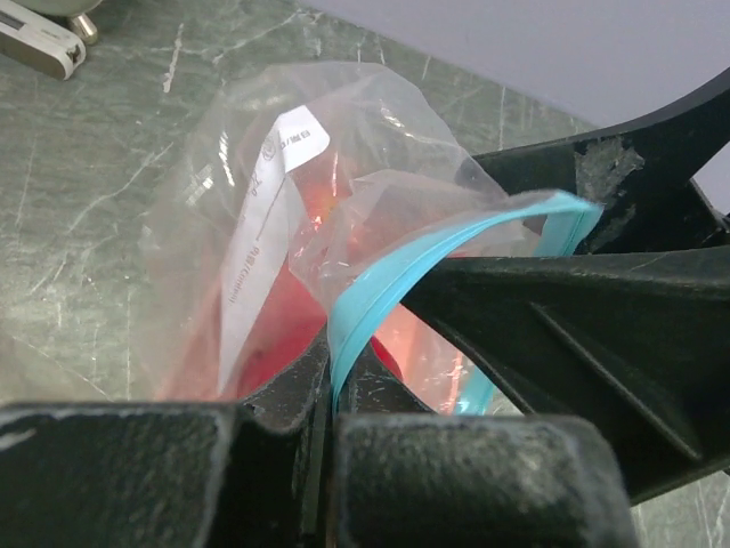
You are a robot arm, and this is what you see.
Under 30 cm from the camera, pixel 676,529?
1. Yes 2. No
2. No

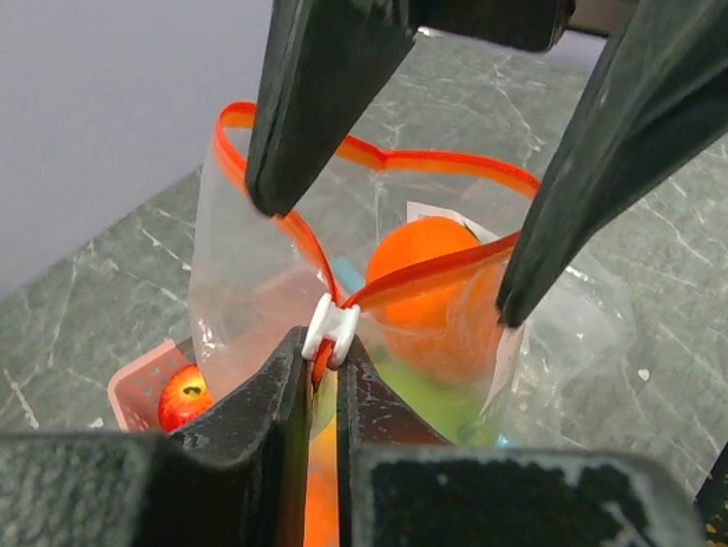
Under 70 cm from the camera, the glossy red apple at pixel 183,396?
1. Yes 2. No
1. Yes

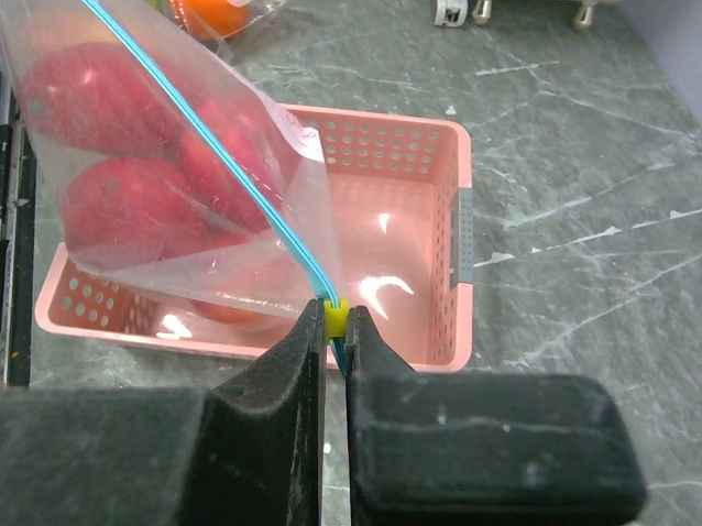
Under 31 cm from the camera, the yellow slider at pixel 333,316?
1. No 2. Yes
2. Yes

